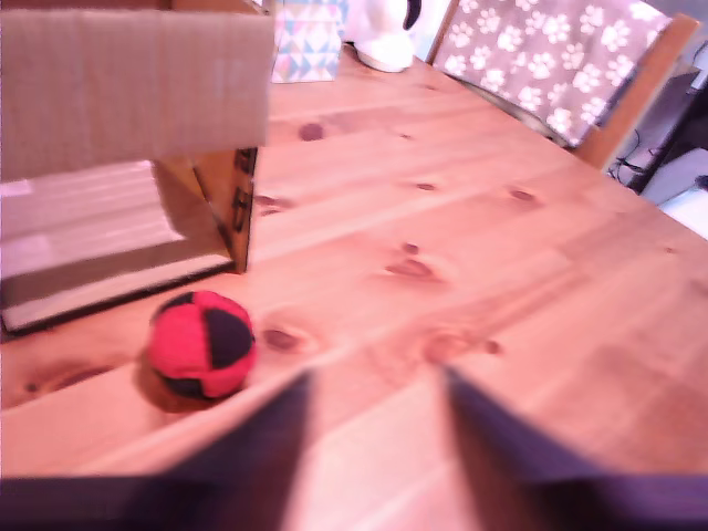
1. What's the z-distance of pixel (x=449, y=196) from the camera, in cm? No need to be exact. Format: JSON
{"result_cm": 47}
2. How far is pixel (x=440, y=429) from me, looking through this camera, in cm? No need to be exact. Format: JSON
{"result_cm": 28}
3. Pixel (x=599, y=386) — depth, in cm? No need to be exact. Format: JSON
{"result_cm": 33}
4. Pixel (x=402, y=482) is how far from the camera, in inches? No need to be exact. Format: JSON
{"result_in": 10}
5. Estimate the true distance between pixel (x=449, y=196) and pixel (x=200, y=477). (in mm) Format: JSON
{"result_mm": 426}
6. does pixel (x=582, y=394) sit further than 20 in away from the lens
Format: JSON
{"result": false}
